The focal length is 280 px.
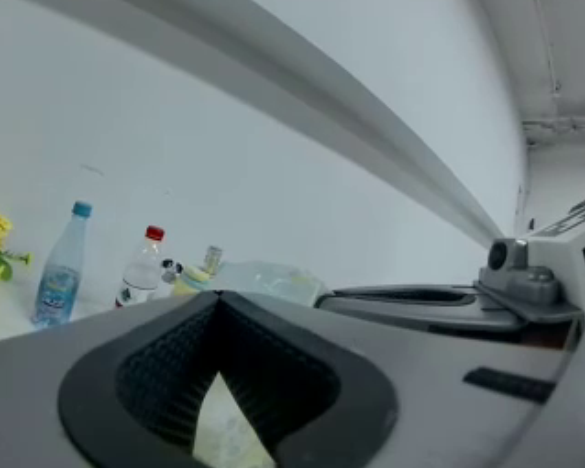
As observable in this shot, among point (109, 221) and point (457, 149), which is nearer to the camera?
point (109, 221)

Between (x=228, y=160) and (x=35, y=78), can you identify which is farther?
(x=228, y=160)

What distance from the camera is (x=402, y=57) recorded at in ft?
2.726

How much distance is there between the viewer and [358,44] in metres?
0.662

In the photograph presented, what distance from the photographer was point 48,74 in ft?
1.091

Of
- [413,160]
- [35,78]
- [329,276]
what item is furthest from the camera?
[413,160]

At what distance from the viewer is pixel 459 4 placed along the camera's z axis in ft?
4.242

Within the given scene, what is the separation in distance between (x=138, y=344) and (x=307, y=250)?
85.4 cm

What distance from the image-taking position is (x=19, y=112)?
1.048ft

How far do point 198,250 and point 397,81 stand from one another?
2.612ft

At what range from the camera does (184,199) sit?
0.601 metres

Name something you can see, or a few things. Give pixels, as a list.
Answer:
- pack (266, 283)

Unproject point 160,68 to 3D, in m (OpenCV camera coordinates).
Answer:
(-0.276, -0.353, 0.477)

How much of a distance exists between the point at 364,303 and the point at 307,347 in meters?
0.087

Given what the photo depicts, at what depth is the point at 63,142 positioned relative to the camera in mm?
394

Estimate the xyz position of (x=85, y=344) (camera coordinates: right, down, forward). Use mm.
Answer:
(-53, 34, 63)

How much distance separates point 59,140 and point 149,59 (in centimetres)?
26.2

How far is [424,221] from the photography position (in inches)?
58.74
